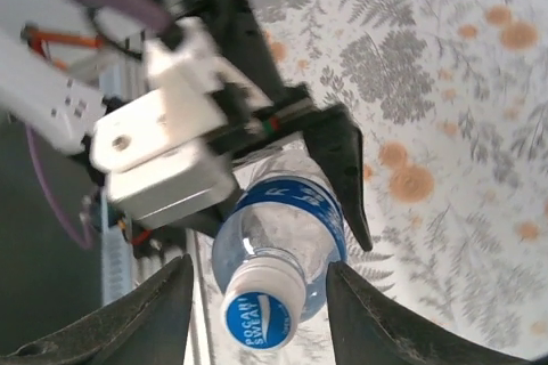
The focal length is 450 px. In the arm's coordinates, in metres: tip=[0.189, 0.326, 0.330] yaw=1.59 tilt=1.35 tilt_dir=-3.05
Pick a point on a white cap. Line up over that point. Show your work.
White cap: pixel (266, 293)
Where the gripper would land: (277, 288)
Error right in the picture ≈ -0.003 m
Error up in the picture ≈ -0.004 m
Picture right, in the arm's axes = (cos(yaw), sin(yaw)) = (cos(1.59), sin(1.59)) = (-0.019, 1.000)
Picture up, in the arm's axes = (-sin(yaw), cos(yaw)) = (-1.000, -0.019)
Move = error right × picture right + error up × picture up = -0.003 × (-0.019, 1.000) + (-0.004) × (-1.000, -0.019) = (0.004, -0.003) m
Target = tip + move = (0.189, 0.326) + (0.004, -0.003) = (0.193, 0.323) m
Distance to move = √(0.004² + (-0.003)²) = 0.005 m
Lined up before the move (within 0.02 m)? 0.005 < 0.02, so yes
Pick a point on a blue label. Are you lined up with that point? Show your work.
Blue label: pixel (258, 321)
Where the gripper would land: (277, 288)
Error right in the picture ≈ -0.008 m
Error up in the picture ≈ -0.012 m
Picture right, in the arm's axes = (cos(yaw), sin(yaw)) = (cos(1.59), sin(1.59)) = (-0.019, 1.000)
Picture up, in the arm's axes = (-sin(yaw), cos(yaw)) = (-1.000, -0.019)
Move = error right × picture right + error up × picture up = -0.008 × (-0.019, 1.000) + (-0.012) × (-1.000, -0.019) = (0.012, -0.008) m
Target = tip + move = (0.189, 0.326) + (0.012, -0.008) = (0.201, 0.318) m
Distance to move = √(0.012² + (-0.008)²) = 0.014 m
Lined up (within 0.02 m)? 0.014 < 0.02, so yes
